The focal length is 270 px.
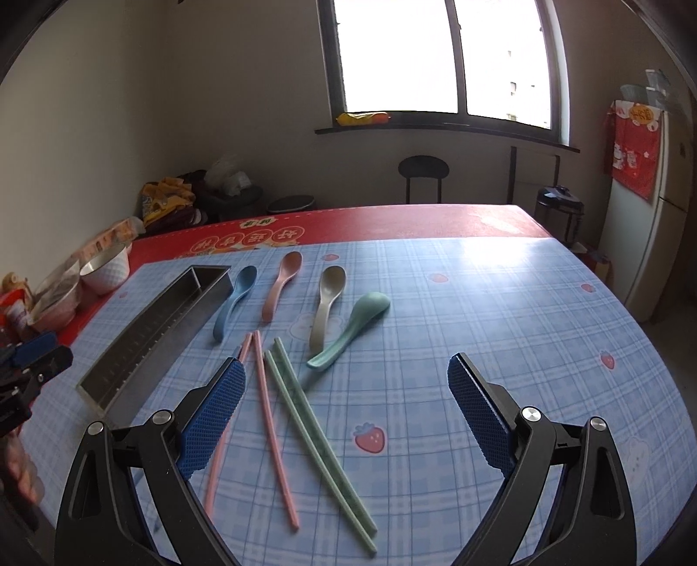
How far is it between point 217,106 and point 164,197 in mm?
590

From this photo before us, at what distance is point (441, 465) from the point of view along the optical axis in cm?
16.6

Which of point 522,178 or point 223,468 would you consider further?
point 522,178

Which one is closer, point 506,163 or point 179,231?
point 179,231

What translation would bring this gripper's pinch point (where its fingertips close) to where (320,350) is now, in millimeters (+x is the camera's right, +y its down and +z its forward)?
(-25, 27, 146)

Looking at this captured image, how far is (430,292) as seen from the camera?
0.347m

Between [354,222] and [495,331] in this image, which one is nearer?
[495,331]

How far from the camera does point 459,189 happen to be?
1275 millimetres

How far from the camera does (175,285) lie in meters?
0.369

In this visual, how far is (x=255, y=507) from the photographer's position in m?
0.147

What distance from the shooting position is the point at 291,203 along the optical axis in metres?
1.241

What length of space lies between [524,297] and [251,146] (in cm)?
137.3

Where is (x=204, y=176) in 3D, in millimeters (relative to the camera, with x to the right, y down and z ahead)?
(-690, -557, 1126)

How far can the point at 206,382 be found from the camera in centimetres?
25.6

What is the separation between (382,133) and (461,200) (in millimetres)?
556

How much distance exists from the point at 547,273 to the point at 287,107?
1.303m

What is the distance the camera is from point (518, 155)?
1.118 meters

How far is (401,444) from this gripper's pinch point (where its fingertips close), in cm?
11.5

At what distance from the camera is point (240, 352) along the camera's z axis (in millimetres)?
286

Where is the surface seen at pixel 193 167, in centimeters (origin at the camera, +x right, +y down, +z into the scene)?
(-85.6, -69.0, 124.7)

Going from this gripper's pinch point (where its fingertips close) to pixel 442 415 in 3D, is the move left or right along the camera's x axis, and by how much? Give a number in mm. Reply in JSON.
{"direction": "right", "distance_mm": 84}

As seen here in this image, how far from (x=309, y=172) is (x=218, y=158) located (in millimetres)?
522

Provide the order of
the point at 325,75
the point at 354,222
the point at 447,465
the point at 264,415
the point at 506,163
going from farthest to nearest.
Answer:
the point at 506,163
the point at 325,75
the point at 354,222
the point at 264,415
the point at 447,465

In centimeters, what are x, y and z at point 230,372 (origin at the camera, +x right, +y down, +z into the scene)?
(-4.5, 3.4, 9.8)

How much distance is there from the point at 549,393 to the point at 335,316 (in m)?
0.260

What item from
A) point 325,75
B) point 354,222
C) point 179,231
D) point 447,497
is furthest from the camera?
point 325,75

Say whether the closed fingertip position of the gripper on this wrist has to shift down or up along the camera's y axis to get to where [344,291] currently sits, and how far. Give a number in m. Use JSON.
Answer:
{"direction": "up", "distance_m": 0.033}
